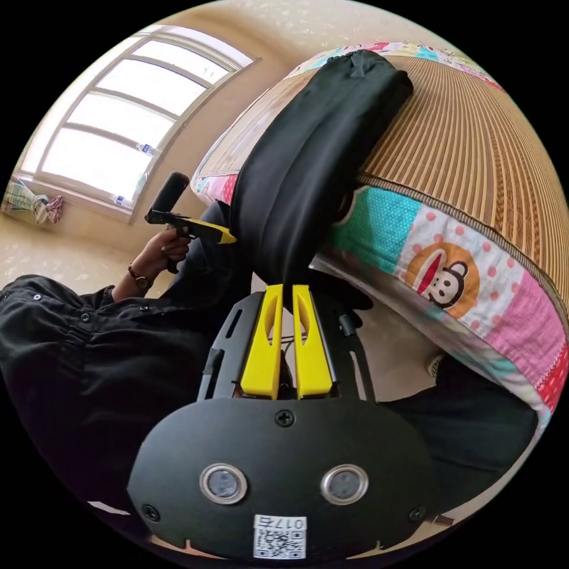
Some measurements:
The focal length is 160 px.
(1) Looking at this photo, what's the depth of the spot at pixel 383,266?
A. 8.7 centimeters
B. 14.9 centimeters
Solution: B
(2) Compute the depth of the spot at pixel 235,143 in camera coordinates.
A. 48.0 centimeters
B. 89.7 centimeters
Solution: A
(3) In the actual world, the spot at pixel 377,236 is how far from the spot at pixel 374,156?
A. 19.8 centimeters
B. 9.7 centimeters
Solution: B
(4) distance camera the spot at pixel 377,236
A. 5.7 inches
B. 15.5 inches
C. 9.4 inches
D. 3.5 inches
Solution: A
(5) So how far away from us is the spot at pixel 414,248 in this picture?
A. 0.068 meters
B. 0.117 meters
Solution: B
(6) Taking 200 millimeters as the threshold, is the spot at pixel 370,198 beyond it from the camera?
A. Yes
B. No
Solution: B
